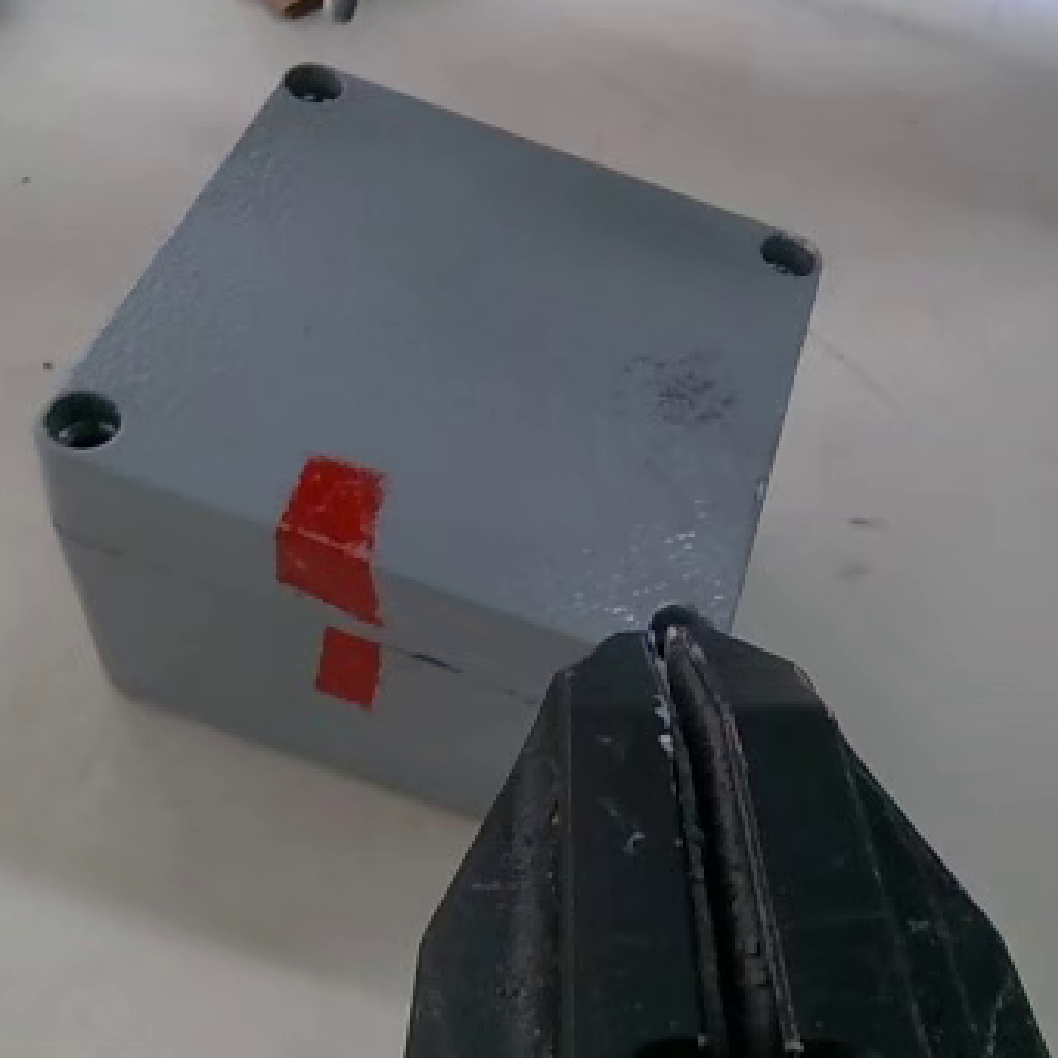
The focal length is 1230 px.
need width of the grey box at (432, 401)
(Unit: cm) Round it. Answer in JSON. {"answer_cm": 8}
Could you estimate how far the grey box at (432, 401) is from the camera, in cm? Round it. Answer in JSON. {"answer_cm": 14}
